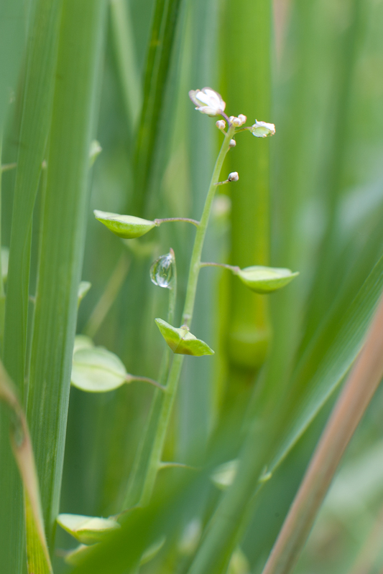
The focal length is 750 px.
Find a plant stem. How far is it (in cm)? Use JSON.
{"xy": [167, 399], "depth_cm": 7.3}
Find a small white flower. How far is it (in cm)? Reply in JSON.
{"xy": [208, 101], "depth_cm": 6.6}
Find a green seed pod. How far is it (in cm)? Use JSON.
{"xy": [266, 278], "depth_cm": 7.3}
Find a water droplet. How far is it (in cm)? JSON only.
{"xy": [162, 270], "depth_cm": 7.2}
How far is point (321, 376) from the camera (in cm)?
6.9
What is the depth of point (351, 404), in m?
0.065
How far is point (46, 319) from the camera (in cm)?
6.8
